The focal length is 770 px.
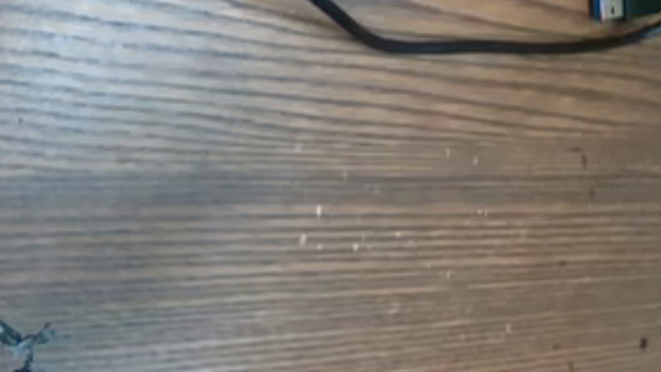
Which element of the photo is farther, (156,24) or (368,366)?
(368,366)

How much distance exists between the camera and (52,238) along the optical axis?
222 millimetres

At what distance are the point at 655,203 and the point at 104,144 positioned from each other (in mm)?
232

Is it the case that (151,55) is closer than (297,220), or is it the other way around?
(151,55)

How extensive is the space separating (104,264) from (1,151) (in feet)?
0.14

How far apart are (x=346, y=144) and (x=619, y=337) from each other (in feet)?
0.53

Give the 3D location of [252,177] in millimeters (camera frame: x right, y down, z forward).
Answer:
(-24, -3, 245)

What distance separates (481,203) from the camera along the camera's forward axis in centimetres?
28.6

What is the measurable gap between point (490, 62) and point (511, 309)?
0.10 metres

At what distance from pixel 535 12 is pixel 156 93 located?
14.6 cm

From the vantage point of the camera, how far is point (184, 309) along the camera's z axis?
0.24 meters

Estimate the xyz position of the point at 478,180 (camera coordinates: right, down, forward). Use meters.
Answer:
(0.055, -0.002, 0.284)

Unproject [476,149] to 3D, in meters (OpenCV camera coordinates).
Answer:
(0.054, -0.014, 0.281)

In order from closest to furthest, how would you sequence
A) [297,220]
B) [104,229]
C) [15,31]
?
[15,31] → [104,229] → [297,220]

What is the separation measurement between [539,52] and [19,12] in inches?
7.19

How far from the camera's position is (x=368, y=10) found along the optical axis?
252 mm

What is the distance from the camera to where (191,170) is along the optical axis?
0.24 metres

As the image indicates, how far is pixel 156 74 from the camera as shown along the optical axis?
22.6cm

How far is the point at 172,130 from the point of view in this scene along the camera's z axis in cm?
23.1

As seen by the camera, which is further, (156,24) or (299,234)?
(299,234)

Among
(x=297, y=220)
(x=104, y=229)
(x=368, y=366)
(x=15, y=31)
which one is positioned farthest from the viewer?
(x=368, y=366)

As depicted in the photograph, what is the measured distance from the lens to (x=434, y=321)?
0.28 meters

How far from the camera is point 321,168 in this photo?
0.25m
